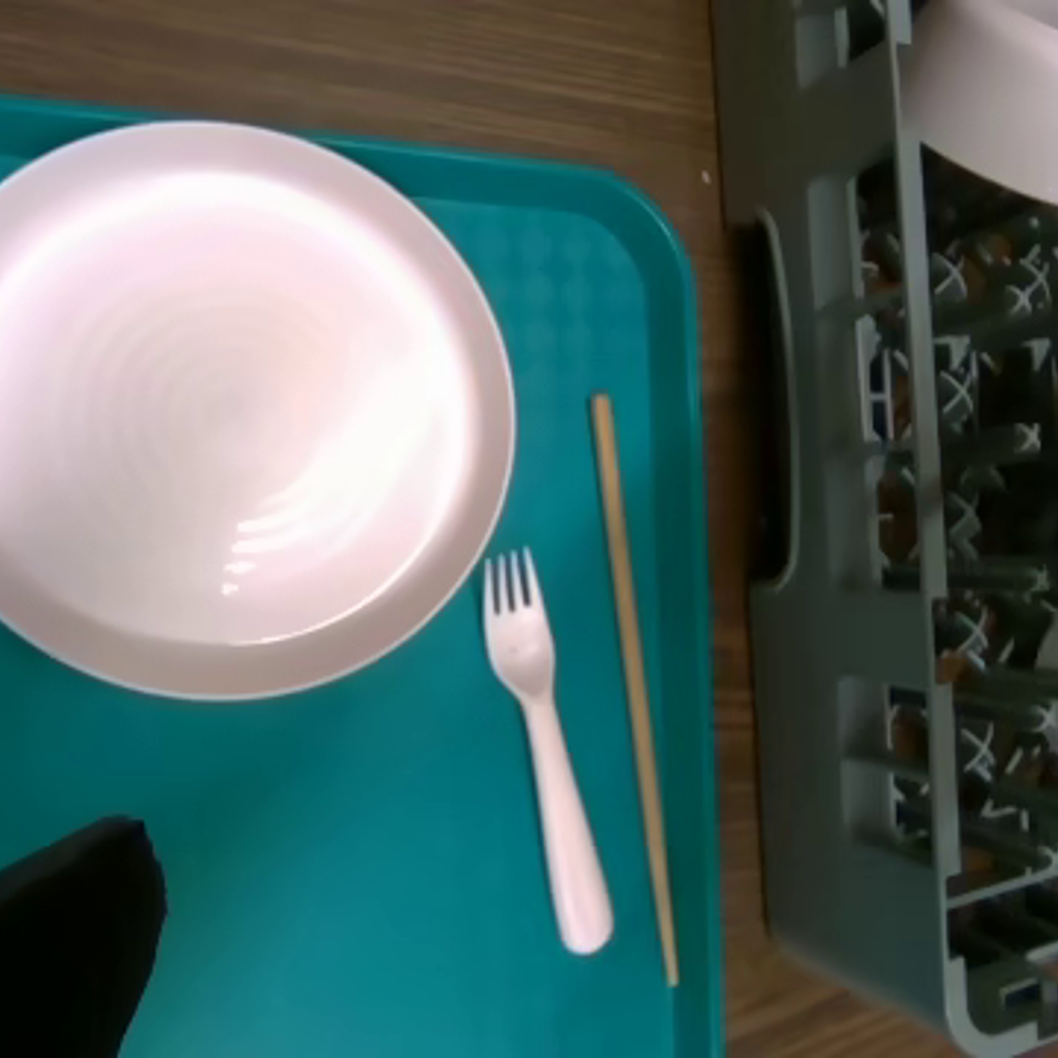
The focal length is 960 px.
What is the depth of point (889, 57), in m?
0.324
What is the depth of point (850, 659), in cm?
35.6
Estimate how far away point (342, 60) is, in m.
0.346
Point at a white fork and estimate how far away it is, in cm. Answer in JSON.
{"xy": [548, 750], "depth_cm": 35.9}
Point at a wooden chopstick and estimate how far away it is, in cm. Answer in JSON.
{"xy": [633, 692], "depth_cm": 38.1}
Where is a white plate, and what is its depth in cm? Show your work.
Location: (204, 407)
Edges: (204, 124), (204, 697)
Size in the image = 697 - 124 = 573 px
Physical size: about 18.3 cm
Depth = focal length * physical size / size in the image = 960 * 18.3 / 573 = 30.7 cm
